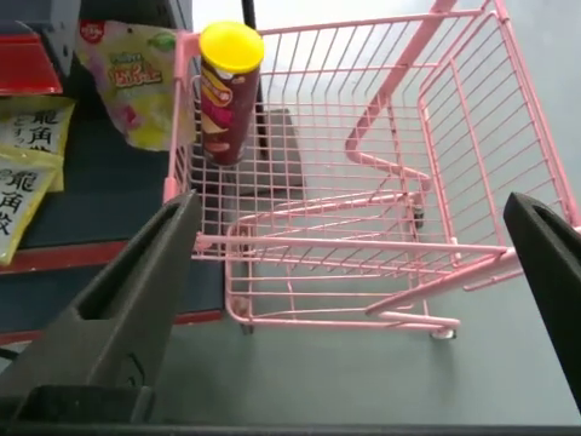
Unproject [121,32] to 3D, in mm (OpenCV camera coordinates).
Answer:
(-243, -269, 596)

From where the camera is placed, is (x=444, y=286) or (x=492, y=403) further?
(x=492, y=403)

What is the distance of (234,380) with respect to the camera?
42.12 inches

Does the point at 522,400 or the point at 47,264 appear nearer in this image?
the point at 47,264

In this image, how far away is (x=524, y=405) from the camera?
1.063 metres

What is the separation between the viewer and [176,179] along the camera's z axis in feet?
1.569

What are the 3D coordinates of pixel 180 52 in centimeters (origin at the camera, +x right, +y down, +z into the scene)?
(-14.5, -22.0, 54.4)

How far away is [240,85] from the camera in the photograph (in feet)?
1.466

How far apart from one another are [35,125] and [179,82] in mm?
355

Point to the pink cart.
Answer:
(420,230)

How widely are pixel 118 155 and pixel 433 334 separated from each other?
90.7 centimetres

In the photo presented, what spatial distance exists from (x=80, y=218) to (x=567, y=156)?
1516 millimetres

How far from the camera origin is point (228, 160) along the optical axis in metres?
0.590

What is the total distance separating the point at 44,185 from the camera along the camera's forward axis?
2.215 ft

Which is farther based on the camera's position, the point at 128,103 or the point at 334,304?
the point at 334,304

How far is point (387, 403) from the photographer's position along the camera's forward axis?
1.058m

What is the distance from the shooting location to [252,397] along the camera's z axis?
1.058m

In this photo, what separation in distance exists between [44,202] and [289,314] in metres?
0.653

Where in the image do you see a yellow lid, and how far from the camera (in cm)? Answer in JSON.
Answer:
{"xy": [233, 47], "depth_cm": 43.0}
